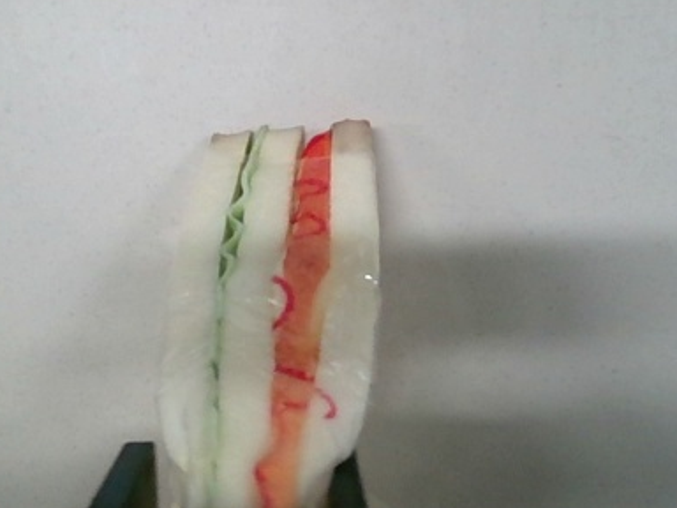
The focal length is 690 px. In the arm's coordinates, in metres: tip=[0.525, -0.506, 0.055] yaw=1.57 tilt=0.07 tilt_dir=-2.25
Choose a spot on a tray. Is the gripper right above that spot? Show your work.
Tray: pixel (598, 71)
Spot straight below the gripper: (241, 476)
Gap right in the picture ≈ 0.099 m
Gap up in the picture ≈ 0.100 m
Picture right, in the arm's axes = (cos(yaw), sin(yaw)) = (cos(1.57), sin(1.57)) = (0.001, 1.000)
Picture up, in the arm's axes = (-sin(yaw), cos(yaw)) = (-1.000, 0.001)
Move = gap right * picture right + gap up * picture up = 0.099 * (0.001, 1.000) + 0.100 * (-1.000, 0.001) = (-0.100, 0.099) m
Goal = tip + move = (0.525, -0.506) + (-0.100, 0.099) = (0.425, -0.407) m
Length of the move = sqrt((-0.100)^2 + 0.099^2) = 0.141 m
Lined up (within 0.02 m)? 0.141 >= 0.02, so no
